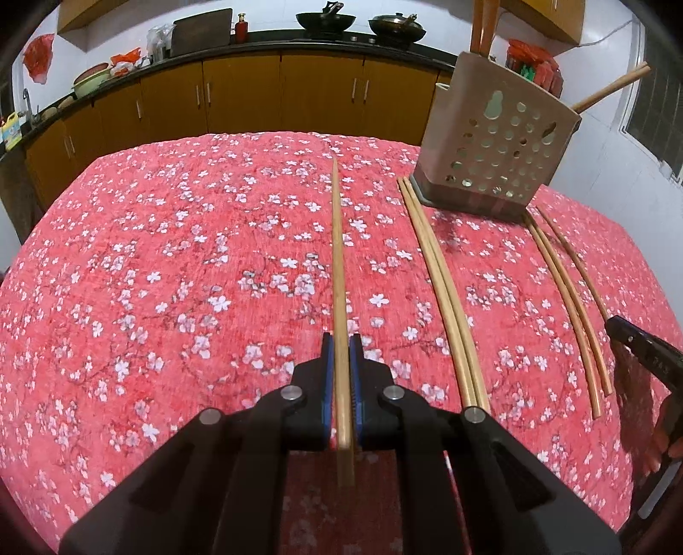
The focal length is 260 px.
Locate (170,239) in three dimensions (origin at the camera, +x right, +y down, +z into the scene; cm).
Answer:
(-12.7, -2.9, 16.6)

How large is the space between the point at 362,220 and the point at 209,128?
134.1 cm

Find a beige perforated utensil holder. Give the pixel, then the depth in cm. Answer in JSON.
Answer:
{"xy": [495, 141], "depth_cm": 16.9}

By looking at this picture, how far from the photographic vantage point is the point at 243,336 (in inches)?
5.08

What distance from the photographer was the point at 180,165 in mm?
235

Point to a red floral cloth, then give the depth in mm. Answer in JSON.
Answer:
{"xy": [171, 278], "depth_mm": 145}

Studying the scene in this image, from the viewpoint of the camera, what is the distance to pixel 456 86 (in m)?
0.143

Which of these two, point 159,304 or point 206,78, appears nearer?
point 159,304

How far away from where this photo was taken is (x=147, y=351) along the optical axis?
0.112 m

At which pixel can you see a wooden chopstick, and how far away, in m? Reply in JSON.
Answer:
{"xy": [337, 256], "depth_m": 0.167}

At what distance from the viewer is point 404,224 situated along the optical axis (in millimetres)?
204

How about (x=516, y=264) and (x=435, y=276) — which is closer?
(x=435, y=276)

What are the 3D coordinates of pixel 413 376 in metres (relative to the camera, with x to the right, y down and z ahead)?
(0.038, 0.051, 0.126)

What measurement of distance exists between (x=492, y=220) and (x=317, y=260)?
0.189 meters

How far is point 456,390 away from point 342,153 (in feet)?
0.850

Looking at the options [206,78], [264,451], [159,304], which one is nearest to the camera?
[264,451]

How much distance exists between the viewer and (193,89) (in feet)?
2.915

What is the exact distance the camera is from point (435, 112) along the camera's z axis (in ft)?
0.602

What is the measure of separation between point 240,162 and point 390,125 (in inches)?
48.29

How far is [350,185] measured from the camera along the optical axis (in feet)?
0.758
